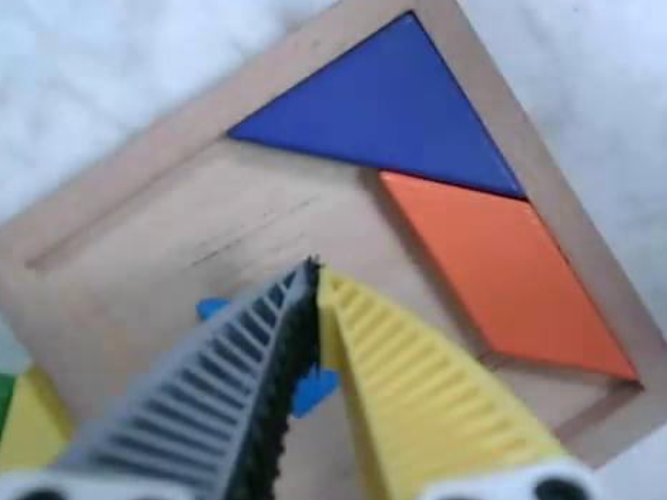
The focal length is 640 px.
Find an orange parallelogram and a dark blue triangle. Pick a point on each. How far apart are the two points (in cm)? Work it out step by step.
Orange parallelogram: pixel (506, 277), depth ≈ 14.3 cm
Dark blue triangle: pixel (375, 104), depth ≈ 13.9 cm
Difference in the image plane ≈ 4.8 cm
Depth difference = 14.3 - 13.9 = 0.4 cm
Straight-line distance = √(difference in the image plane² + depth difference²) = √(4.8² + 0.4²) = 4.8 cm
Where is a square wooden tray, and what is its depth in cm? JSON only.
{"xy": [156, 241], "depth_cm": 14.6}
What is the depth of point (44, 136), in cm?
14.5
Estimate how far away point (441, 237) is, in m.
0.14
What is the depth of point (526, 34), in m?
0.15
